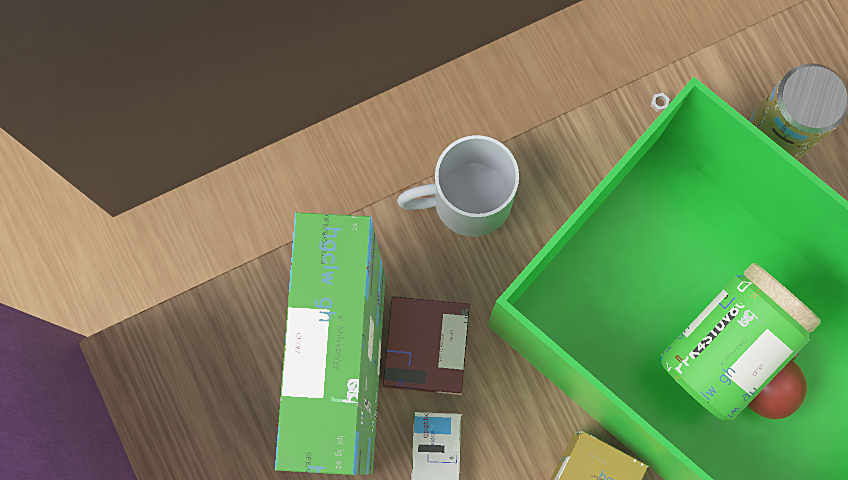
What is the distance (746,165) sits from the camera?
1.10 meters

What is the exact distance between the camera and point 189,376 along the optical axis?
1.16m

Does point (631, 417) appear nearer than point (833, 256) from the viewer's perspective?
Yes

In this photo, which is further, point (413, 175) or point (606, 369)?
point (413, 175)

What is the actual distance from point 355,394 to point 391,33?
0.89m

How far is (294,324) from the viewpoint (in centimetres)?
88.1

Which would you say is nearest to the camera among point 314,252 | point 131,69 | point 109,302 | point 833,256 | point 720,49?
point 314,252

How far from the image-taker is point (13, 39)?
119.7cm

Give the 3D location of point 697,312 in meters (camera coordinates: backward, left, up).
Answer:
(-1.169, -0.265, -0.070)

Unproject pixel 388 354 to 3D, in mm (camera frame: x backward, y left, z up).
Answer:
(-1140, 33, -108)

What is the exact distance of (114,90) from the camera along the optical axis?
4.666 feet

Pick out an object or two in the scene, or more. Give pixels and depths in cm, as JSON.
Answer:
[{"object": "mug", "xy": [470, 186], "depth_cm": 119.3}]

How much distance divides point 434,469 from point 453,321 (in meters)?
0.14

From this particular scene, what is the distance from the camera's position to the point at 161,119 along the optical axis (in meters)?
1.57

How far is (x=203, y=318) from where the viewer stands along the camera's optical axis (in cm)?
117.4

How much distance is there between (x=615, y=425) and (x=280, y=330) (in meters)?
0.33

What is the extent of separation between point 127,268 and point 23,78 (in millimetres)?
600

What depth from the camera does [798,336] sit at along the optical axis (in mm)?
1040
